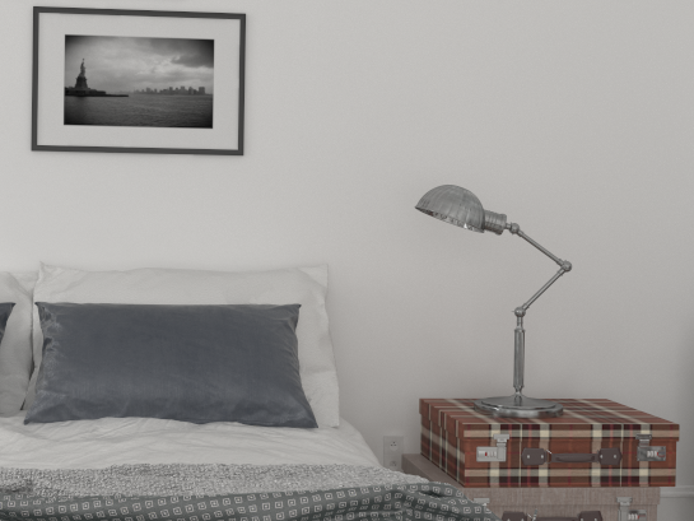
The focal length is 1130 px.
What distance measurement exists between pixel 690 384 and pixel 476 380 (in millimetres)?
787

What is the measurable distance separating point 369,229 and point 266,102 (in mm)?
569

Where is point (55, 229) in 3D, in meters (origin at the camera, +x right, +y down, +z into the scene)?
(-0.99, -0.10, 3.76)

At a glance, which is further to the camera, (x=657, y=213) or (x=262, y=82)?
(x=657, y=213)

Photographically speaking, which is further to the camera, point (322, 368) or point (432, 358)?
point (432, 358)

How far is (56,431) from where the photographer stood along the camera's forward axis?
3.03 meters

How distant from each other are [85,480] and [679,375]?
256 centimetres

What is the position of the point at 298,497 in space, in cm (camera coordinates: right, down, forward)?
(-9, 42, 201)

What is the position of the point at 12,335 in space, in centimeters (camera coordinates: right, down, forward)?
(-104, 24, 345)

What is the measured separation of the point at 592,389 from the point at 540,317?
0.32m

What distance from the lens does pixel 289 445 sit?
9.48 feet

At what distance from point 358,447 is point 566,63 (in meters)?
1.68

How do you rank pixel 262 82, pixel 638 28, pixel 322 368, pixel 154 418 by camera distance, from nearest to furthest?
pixel 154 418 → pixel 322 368 → pixel 262 82 → pixel 638 28

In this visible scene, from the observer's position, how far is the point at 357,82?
3939mm

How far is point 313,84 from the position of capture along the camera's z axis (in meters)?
3.91

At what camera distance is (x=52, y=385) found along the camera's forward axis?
311cm

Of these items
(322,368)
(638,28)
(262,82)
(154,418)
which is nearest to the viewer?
(154,418)

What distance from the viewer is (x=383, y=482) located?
2.44 m

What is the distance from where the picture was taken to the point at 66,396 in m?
3.09

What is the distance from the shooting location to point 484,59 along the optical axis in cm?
402

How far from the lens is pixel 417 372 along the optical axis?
13.1 feet

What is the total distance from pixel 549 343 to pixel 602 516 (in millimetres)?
839

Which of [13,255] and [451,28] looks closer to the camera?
[13,255]
